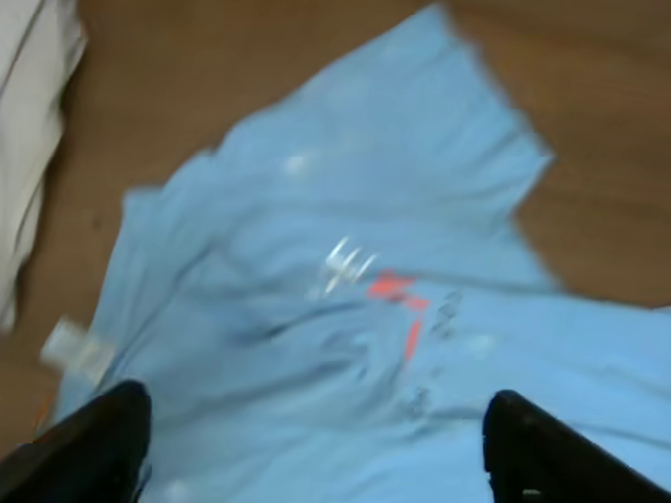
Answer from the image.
The straight-line distance between the gripper tips and the blue cloth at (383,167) is 33 centimeters.
The distance separating the white tag at (75,352) from the fingertips is 31 centimeters.
